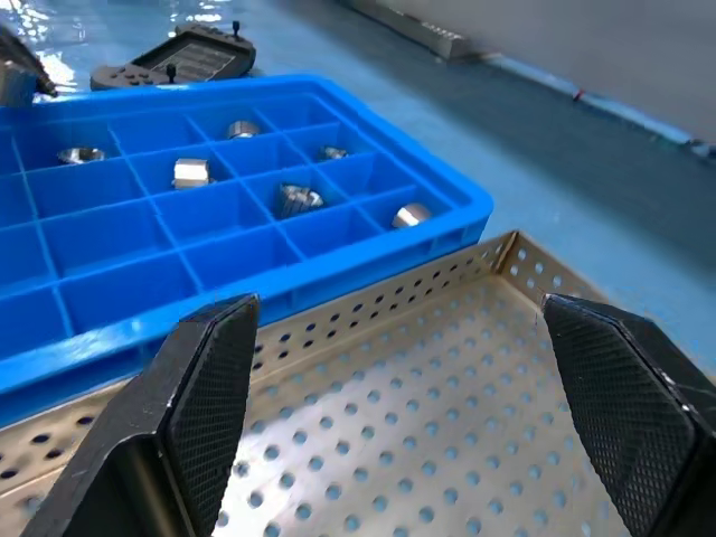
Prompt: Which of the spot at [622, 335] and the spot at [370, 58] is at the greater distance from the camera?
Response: the spot at [370, 58]

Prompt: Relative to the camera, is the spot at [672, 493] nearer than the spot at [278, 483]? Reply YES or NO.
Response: YES

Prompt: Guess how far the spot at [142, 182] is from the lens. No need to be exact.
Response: 0.29 m

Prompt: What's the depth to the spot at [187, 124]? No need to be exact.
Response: 0.34 m

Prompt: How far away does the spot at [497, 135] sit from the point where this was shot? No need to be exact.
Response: 0.48 m

